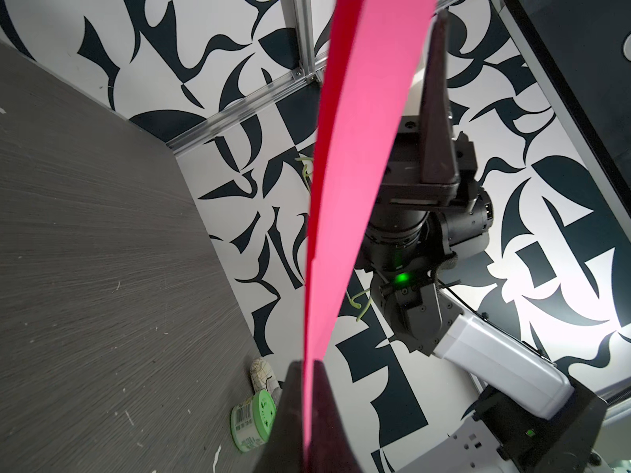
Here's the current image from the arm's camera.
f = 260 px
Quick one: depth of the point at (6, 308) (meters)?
0.200 m.

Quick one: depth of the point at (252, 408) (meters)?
0.423 m.

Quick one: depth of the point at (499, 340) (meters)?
0.289 m.

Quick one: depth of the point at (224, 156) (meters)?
0.750 m.

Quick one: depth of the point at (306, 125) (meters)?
0.752 m.

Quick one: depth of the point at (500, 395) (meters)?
0.368 m.

